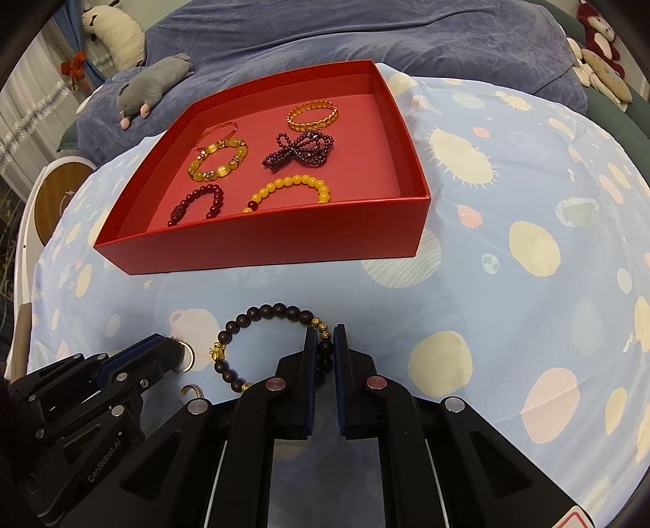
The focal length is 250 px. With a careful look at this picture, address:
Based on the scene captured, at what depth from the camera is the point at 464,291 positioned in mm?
125

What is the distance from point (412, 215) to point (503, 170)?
13.8 centimetres

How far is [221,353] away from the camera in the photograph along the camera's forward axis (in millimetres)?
132

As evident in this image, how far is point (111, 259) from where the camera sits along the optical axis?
152 mm

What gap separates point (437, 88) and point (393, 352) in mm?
335

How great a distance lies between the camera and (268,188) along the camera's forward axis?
183mm

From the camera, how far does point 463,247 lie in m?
0.136

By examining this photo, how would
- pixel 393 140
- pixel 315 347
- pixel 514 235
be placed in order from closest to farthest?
pixel 315 347, pixel 514 235, pixel 393 140

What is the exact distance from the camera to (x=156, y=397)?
12.6 centimetres

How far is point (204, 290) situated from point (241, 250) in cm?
4.5

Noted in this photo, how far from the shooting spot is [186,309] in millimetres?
153

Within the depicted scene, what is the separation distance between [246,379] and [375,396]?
0.272 feet

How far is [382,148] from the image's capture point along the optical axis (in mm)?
191

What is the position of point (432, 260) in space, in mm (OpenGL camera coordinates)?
(61, 8, -136)

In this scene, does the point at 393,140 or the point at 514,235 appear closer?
the point at 514,235

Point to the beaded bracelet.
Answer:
(267,312)

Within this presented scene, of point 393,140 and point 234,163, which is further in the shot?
point 234,163

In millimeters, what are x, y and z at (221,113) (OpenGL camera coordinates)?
(-141, 215, -267)
